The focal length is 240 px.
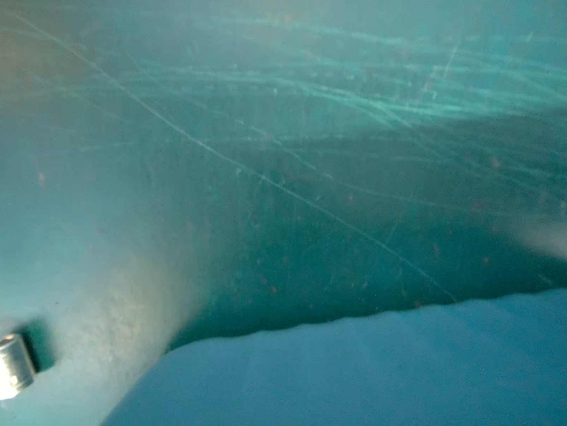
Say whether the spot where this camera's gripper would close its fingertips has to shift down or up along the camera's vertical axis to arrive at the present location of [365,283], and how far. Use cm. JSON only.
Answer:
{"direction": "up", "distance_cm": 2.9}

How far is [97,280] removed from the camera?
3.42 inches

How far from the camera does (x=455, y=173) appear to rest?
0.083 meters

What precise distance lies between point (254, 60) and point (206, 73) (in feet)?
0.051

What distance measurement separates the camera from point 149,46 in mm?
74

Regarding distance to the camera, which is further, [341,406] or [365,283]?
[365,283]

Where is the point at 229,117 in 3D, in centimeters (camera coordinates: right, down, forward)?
(-1.7, -2.9, 7.8)

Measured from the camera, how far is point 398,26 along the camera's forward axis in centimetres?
7.5

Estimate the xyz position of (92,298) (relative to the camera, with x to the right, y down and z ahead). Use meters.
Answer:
(-0.071, 0.030, 0.088)

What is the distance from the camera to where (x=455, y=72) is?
0.252 feet

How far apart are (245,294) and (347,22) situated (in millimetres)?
91

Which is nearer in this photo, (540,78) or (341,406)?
(341,406)

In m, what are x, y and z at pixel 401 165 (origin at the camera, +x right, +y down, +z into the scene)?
(0.040, -0.015, 0.082)

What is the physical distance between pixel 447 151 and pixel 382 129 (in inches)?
0.94

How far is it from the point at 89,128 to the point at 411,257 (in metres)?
0.118

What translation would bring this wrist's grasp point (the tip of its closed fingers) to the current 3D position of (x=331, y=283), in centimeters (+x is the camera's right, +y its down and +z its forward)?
(1.7, -2.9, -0.4)

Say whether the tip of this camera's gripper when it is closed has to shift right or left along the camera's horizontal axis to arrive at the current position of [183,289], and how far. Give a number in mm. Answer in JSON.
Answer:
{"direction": "left", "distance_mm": 38}

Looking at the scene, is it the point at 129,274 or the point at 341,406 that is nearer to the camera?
the point at 341,406

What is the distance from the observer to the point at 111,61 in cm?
7.5

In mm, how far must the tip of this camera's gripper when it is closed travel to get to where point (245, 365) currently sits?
28

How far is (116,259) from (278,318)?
63 mm

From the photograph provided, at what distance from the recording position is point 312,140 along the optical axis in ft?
0.262

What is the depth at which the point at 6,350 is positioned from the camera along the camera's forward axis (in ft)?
0.294

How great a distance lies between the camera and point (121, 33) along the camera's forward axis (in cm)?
7.4

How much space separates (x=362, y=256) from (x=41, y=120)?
115 mm
